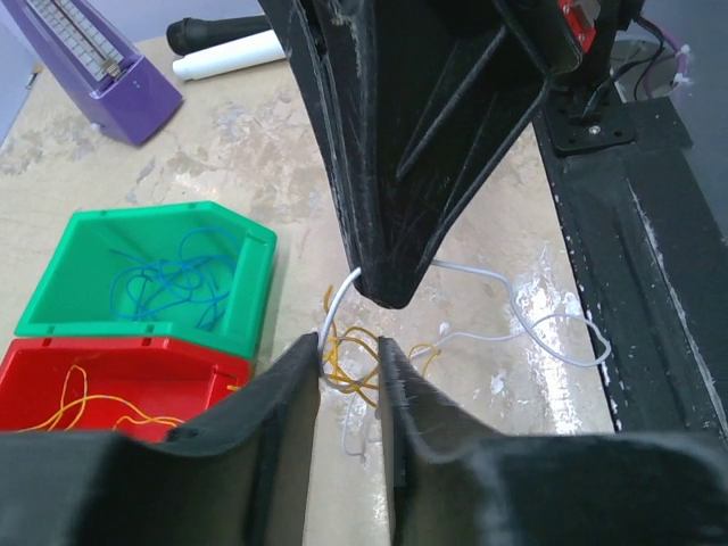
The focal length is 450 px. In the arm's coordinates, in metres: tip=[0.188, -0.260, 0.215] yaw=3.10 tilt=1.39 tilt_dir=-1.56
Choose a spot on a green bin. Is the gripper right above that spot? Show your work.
Green bin: at (253, 298)
Going straight down, the gripper lands at: (426, 451)
Gap right in the picture ~ -0.130 m
Gap up in the picture ~ 0.120 m
Picture right, in the arm's axes = (cos(yaw), sin(yaw)) = (cos(3.10), sin(3.10)) = (-0.999, 0.042)
Picture up, in the arm's axes = (-sin(yaw), cos(yaw)) = (-0.042, -0.999)
Move = gap right * picture right + gap up * picture up = -0.130 * (-0.999, 0.042) + 0.120 * (-0.042, -0.999) = (0.125, -0.125) m
Target = tip + move = (0.188, -0.260) + (0.125, -0.125) = (0.313, -0.385) m
Distance to move = sqrt(0.125**2 + (-0.125)**2) = 0.177 m
Lined up (within 0.02 m)? 0.177 >= 0.02, so no
